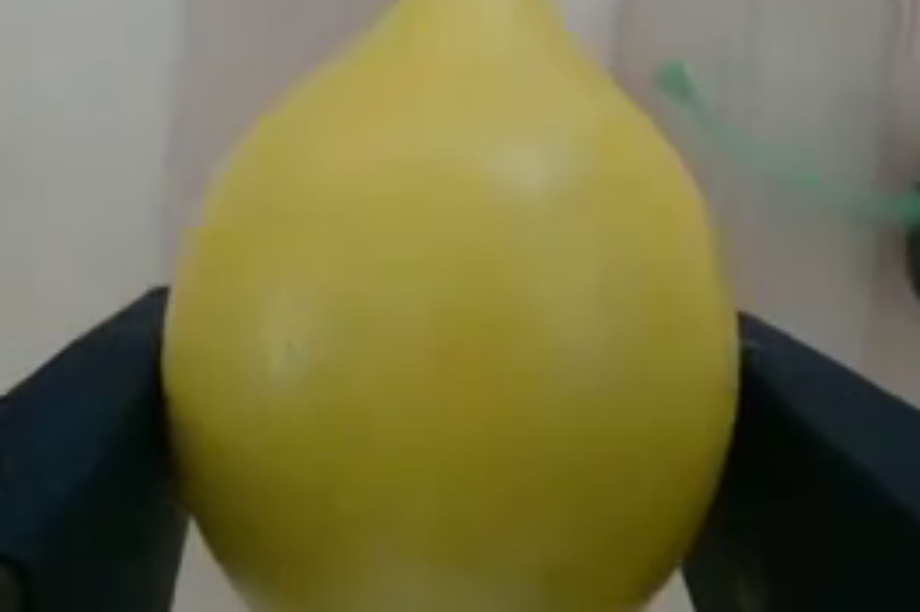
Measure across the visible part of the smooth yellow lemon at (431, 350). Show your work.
Real span ~ 4.2 cm
Opposite edges: (255, 131), (636, 606)
Span in pixels = sqrt((636 - 255)**2 + (606 - 131)**2) = 609 px
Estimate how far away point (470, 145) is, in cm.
7.7
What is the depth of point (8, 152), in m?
0.163
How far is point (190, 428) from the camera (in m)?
0.080
